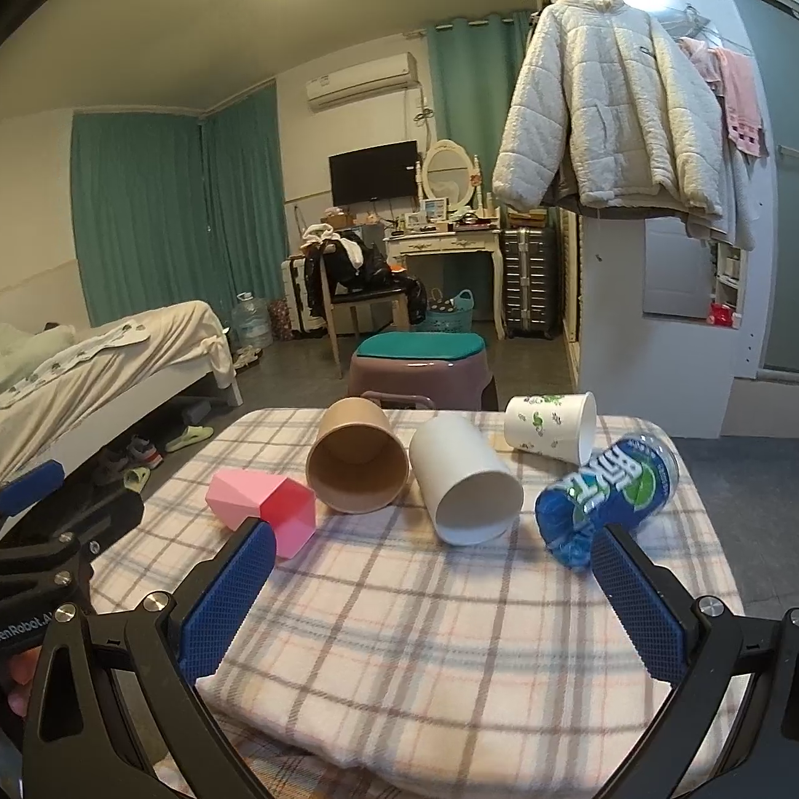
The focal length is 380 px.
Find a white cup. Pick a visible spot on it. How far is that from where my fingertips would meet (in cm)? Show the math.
Where the fingertips would meet: at (438, 517), depth ~ 12.9 cm
White cup: at (556, 425), depth ~ 33.5 cm
Forward = object depth - fingertip depth = 33.5 - 12.9 = 20.6 cm
Right of the fingertips ~ 11.0 cm
Down from the fingertips ~ -2.5 cm
Total distance = sqrt(forward**2 + right**2 + down**2) = sqrt(20.6**2 + 11.0**2 + (-2.5)**2) = 23.5 cm
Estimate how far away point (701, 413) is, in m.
1.153
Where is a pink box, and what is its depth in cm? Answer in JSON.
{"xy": [238, 495], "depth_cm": 27.0}
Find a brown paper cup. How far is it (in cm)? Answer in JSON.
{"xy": [358, 461], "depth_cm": 39.5}
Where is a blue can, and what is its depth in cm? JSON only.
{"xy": [624, 484], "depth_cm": 23.0}
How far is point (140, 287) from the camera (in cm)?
237.5
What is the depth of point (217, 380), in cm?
165.6
